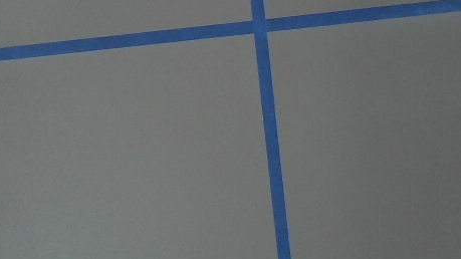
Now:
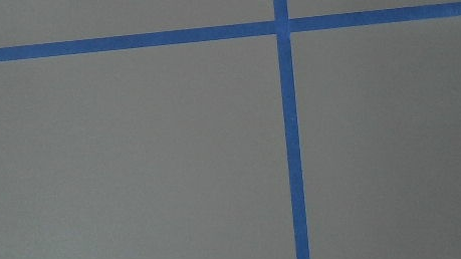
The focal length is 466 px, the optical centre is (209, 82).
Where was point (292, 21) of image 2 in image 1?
[269, 21]
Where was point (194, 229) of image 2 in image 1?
[177, 222]
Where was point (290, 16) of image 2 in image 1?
[267, 16]
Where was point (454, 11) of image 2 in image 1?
[424, 10]
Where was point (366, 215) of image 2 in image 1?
[342, 206]
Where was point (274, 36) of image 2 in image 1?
[252, 36]
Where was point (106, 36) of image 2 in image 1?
[91, 37]
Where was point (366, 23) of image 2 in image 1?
[339, 22]
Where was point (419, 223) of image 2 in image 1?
[393, 213]
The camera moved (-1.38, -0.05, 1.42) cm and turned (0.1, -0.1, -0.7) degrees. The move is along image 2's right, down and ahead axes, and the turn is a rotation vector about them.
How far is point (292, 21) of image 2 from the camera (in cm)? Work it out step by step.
Same point in image 1: (269, 21)
Lens distortion: small
With the camera's turn undone = (269, 21) rotated by (-0.1, 0.1, 0.7) degrees = (271, 23)
Parallax in x = 271 − 292 = -21 px
Pixels from centre = 271 − 209 = 62 px
Depth = (focal length × move right − pixels from centre × move ahead) ÷ parallax = (466 × (-1.38) − 62 × 1.42) ÷ (-21) = (-643.08 − 88.04) ÷ (-21) = -731.12 ÷ (-21) = 34.8 cm
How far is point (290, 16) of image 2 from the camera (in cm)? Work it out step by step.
Same point in image 1: (267, 16)
Lens distortion: small
With the camera's turn undone = (267, 16) rotated by (-0.1, 0.1, 0.7) degrees = (269, 18)
Parallax in x = 269 − 290 = -21 px
Pixels from centre = 269 − 209 = 60 px
Depth = (focal length × move right − pixels from centre × move ahead) ÷ parallax = (466 × (-1.38) − 60 × 1.42) ÷ (-21) = (-643.08 − 85.2) ÷ (-21) = -728.28 ÷ (-21) = 34.7 cm
